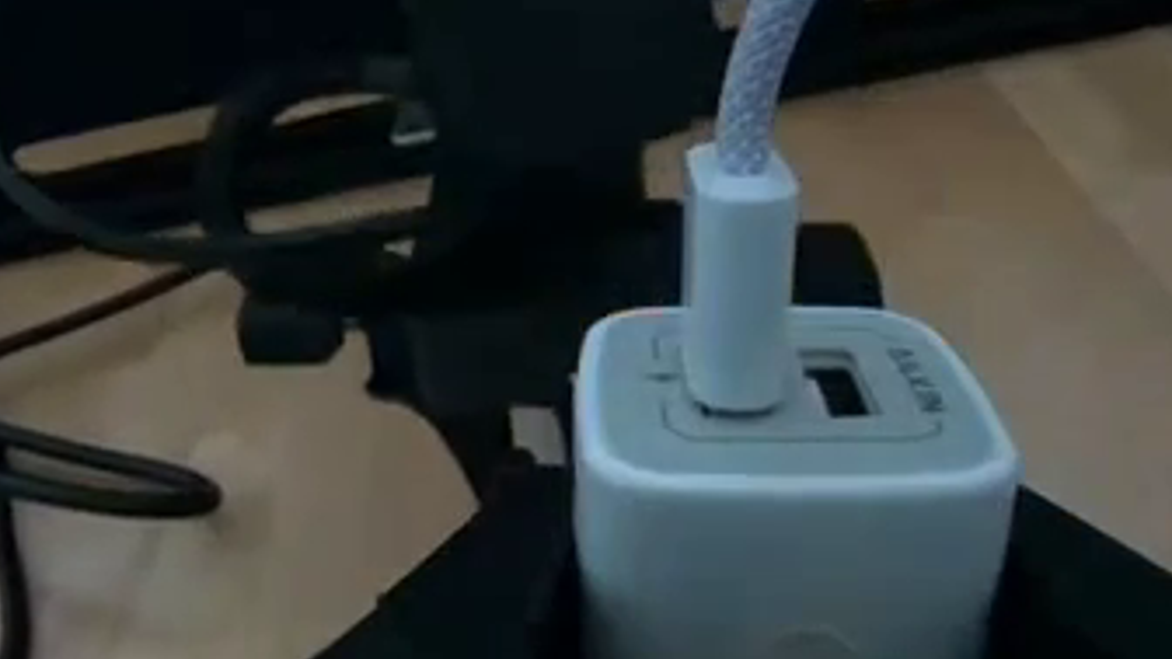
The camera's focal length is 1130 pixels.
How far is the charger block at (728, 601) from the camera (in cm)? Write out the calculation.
Physical size ≈ 2.9 cm
Endpoints: (584, 601), (992, 601)
Size in the image = 992 - 584 = 408 px
Distance from the camera = focal length · physical size / size in the image = 1130 · 2.9 / 408 = 8.0 cm
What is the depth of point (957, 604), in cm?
8.0
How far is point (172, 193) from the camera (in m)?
0.62
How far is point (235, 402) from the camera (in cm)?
47.3
